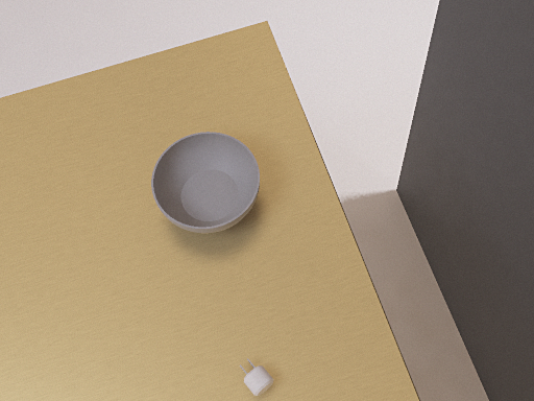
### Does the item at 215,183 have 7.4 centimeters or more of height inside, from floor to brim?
No

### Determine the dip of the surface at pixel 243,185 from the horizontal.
37°

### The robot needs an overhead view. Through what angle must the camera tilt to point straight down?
26°

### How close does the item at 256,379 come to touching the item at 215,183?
17.6 centimeters

